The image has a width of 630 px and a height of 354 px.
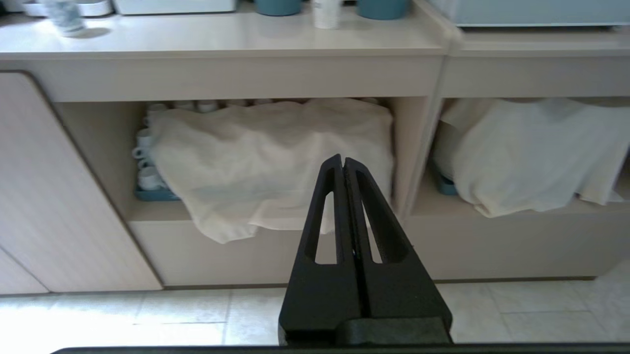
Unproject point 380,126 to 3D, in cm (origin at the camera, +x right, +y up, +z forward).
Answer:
(18.7, 15.5, 93.6)

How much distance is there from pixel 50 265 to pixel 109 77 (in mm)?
781

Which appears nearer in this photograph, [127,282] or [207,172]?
[207,172]

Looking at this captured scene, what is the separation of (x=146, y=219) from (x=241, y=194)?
0.29 meters

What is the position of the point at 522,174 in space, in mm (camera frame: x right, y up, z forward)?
(601, 14, 928)

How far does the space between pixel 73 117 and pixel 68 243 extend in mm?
455

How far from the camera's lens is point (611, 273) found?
1247 mm

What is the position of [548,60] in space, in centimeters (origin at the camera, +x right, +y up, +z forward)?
(46.1, 23.8, 63.4)

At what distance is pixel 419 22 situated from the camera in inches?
28.68

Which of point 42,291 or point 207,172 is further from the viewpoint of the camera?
point 42,291

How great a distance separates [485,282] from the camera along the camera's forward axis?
1216 millimetres

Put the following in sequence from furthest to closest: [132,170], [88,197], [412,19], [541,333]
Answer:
[541,333]
[132,170]
[88,197]
[412,19]

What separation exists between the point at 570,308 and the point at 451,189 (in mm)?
682

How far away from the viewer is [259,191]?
0.95 meters

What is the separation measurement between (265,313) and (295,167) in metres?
0.57

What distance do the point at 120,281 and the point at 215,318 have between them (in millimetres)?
355

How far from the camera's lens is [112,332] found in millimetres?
1085

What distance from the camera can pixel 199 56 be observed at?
2.002 feet

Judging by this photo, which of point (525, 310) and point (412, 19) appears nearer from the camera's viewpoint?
point (412, 19)

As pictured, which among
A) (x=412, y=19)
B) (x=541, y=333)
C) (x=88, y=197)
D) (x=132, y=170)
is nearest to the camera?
(x=412, y=19)

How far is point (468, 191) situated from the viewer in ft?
3.17

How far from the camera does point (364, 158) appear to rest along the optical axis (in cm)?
90.3

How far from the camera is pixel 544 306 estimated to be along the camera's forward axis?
1.16 meters
